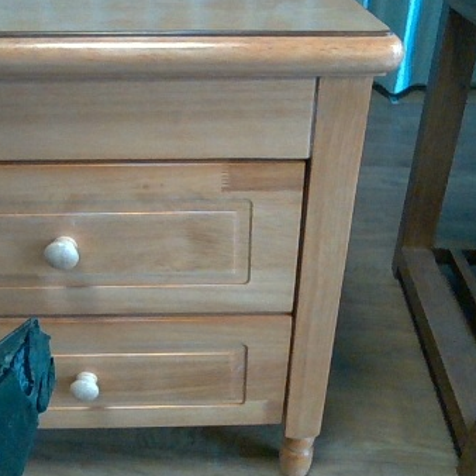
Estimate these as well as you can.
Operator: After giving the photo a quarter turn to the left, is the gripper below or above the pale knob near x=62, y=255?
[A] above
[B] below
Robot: [A]
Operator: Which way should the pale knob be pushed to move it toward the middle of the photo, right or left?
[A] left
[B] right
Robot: [B]
